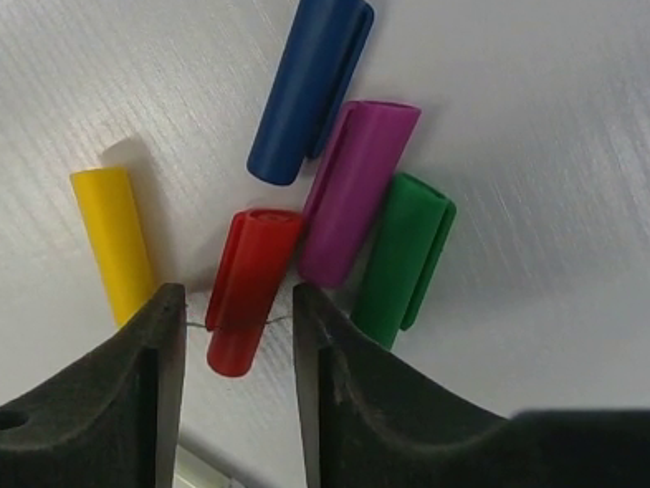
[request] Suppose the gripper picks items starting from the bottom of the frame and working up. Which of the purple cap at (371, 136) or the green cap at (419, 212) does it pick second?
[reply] The purple cap
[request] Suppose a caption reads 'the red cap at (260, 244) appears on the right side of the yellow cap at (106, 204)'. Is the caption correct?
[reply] Yes
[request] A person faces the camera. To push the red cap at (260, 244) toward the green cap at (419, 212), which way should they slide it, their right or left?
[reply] Left
